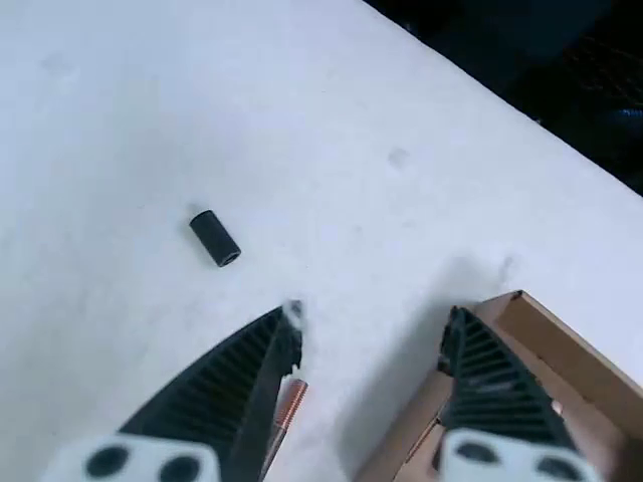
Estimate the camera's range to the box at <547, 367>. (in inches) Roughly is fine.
~11 inches.

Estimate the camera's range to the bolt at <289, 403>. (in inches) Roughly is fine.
~10 inches.

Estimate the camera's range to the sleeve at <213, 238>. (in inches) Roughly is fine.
~11 inches.

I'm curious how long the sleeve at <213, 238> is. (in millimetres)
~35 millimetres.

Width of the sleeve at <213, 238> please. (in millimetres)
~16 millimetres.

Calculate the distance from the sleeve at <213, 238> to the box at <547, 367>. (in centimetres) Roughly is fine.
~22 centimetres.

